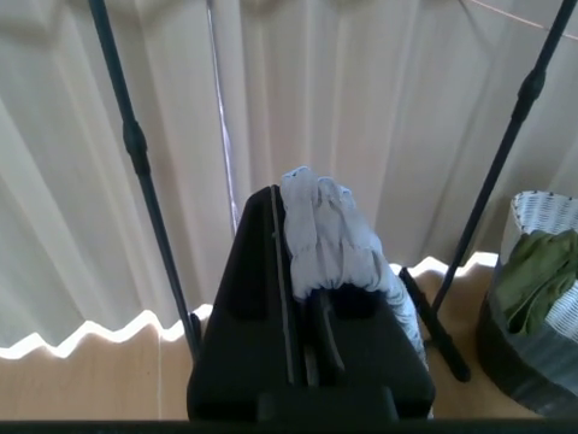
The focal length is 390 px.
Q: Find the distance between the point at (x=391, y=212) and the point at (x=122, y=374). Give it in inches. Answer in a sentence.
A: I get 38.1 inches.
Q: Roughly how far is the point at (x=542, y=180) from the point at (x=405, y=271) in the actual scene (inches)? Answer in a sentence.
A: I'd say 19.6 inches.
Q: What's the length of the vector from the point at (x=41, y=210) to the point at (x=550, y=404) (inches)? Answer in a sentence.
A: I'd say 53.9 inches.
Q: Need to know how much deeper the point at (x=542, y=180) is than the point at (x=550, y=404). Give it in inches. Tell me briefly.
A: Looks like 6.6 inches.
